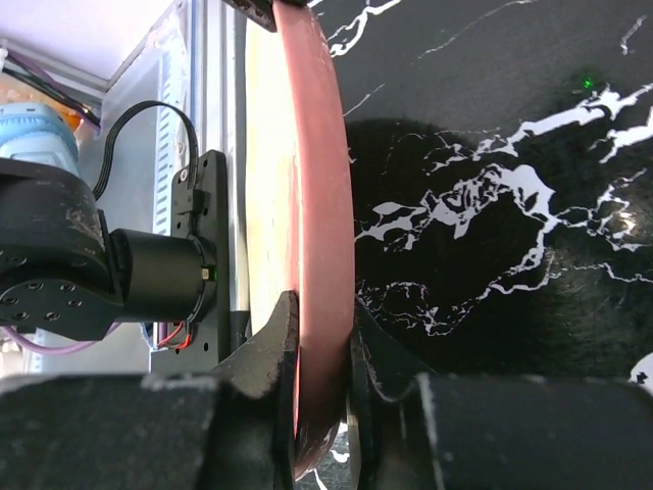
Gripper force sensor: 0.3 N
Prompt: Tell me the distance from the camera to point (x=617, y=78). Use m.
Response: 0.146m

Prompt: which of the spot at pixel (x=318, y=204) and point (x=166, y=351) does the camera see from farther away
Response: point (x=166, y=351)

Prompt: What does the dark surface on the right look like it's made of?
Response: It looks like polished black marble with white veins, or something made to resemble it.

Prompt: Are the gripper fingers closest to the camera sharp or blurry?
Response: Blurry

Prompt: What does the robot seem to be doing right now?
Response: Gripping a pink object

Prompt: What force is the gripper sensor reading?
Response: 0.3 N

